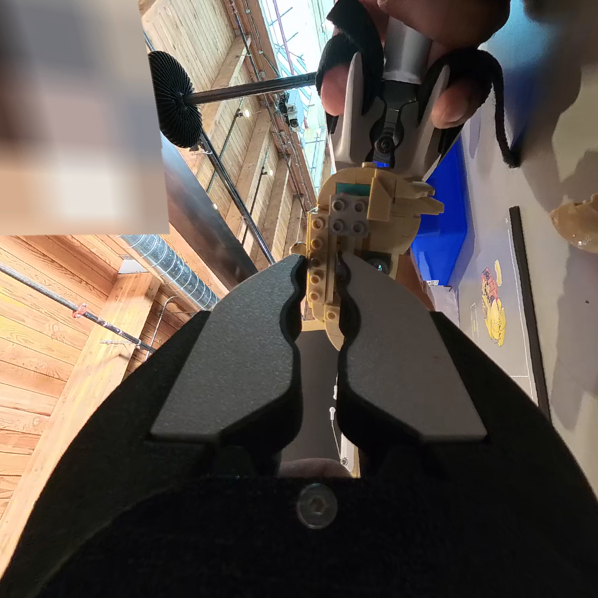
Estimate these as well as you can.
In this photo, of the grey studded plate @ <348, 215> and the surface at <214, 46>, the more distant one is the surface at <214, 46>.
Along the camera's viewing axis, the surface at <20, 439> is 2432 mm out.
Depth-wise, of the surface at <558, 257> and the surface at <226, 287>, the nearer is the surface at <558, 257>.
The estimated depth of the surface at <487, 121> from the camera is 223 mm.
Comparing how far the surface at <394, 93> and the surface at <216, 504> are from the camera, the farther is the surface at <394, 93>.
Going straight from the surface at <487, 121> to the grey studded plate @ <348, 215> covers 181 mm.
The segment joining the surface at <20, 439> and the surface at <226, 287> has a length of 2191 mm.
